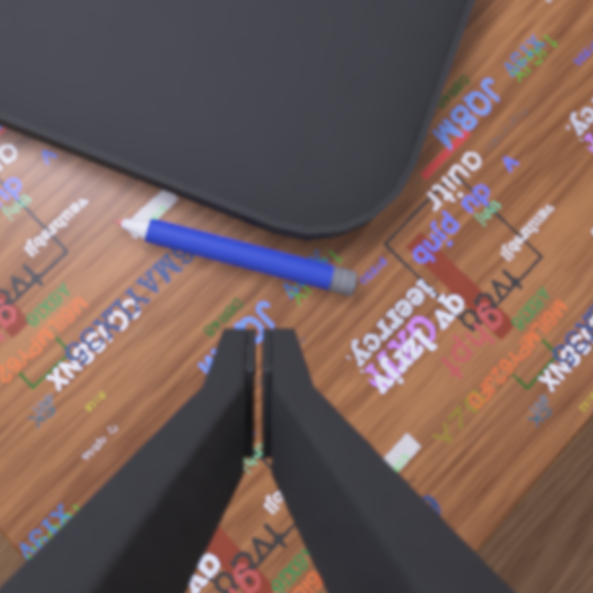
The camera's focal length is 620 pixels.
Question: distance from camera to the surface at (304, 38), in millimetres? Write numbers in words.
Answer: two hundred eighty-nine millimetres

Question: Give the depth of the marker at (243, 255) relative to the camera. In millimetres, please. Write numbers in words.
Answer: two hundred seventy-three millimetres

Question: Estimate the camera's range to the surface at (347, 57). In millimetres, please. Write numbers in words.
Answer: two hundred ninety millimetres

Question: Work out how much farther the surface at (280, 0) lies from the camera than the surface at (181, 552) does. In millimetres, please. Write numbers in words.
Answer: one hundred ninety-eight millimetres

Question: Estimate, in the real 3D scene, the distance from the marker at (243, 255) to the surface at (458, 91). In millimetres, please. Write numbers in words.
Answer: one hundred thirty-four millimetres

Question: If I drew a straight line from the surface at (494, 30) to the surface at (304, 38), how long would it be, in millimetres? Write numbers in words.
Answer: ninety-six millimetres

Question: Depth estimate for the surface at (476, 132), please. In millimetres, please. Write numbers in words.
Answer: two hundred ninety-six millimetres

